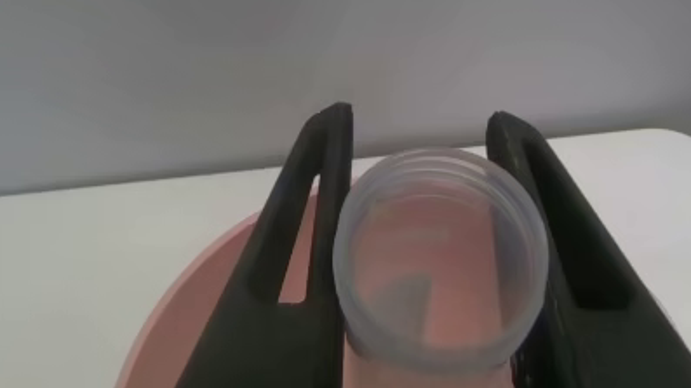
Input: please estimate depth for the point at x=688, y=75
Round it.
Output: Roughly 0.25 metres
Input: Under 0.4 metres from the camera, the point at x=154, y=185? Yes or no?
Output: Yes
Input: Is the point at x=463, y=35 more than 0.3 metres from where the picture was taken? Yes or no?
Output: No
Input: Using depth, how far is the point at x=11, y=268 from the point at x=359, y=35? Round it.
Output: Roughly 0.19 metres
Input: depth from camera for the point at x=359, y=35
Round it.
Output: Roughly 0.22 metres
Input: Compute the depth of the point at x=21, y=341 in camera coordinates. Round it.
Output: Roughly 0.25 metres
